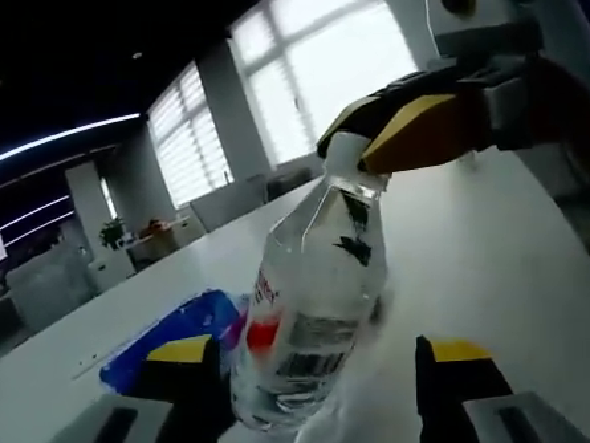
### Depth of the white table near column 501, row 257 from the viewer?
23cm.

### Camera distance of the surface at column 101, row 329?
47cm.

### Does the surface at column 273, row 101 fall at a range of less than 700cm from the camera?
Yes.

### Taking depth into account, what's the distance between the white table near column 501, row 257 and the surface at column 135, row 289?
84cm.

